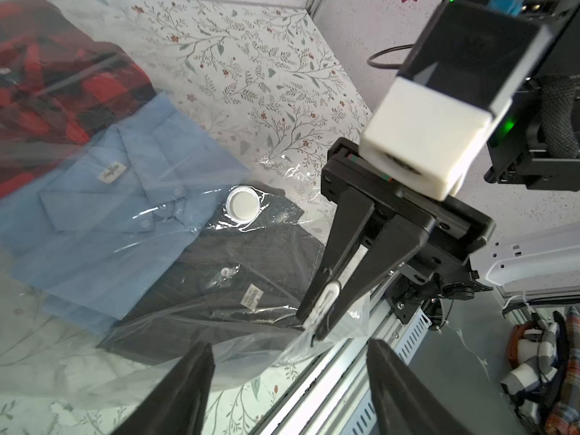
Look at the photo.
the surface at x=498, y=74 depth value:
5.9 centimeters
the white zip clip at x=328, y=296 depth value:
14.0 centimeters
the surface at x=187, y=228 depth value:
35.6 centimeters
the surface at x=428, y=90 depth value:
6.6 centimeters
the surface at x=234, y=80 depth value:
49.5 centimeters
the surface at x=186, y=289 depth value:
32.8 centimeters
